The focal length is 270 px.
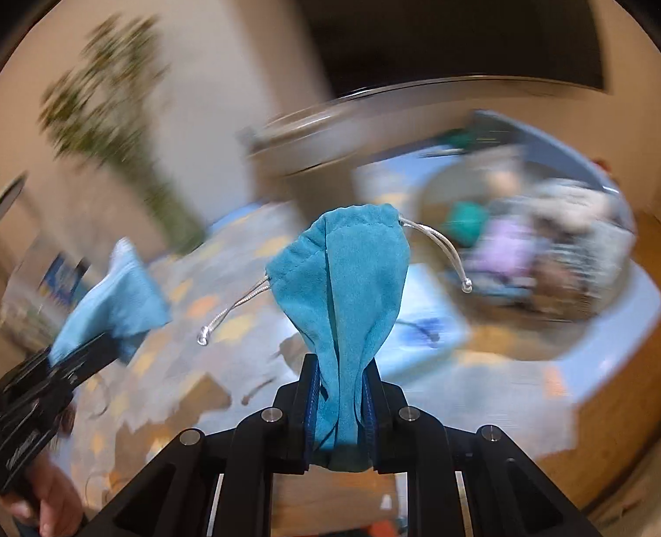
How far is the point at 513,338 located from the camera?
7.92 inches

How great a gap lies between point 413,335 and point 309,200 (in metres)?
0.127

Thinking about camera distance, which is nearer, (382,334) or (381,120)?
(382,334)

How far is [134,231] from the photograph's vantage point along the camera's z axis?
1.789ft

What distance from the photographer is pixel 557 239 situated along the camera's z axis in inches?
7.13

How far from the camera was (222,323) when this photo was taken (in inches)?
13.31

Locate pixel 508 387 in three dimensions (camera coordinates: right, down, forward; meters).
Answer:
(0.151, 0.097, 0.174)

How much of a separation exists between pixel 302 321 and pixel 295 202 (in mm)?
119

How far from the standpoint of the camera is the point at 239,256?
0.431 metres

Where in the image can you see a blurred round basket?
(612, 263)

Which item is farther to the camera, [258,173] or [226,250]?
[258,173]

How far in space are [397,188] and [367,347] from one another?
0.381 metres

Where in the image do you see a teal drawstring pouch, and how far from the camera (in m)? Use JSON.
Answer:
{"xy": [350, 284], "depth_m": 0.108}

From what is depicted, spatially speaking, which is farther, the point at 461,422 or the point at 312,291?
the point at 461,422

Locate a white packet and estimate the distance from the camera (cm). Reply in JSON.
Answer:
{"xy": [424, 328], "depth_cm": 18.8}

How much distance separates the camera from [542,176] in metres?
0.275

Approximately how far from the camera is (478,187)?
1.019 ft

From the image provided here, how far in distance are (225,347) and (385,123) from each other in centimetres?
53.8

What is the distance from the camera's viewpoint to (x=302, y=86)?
0.447 m

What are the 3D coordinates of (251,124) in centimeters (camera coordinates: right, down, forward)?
(-16.0, -29.7, 47.7)
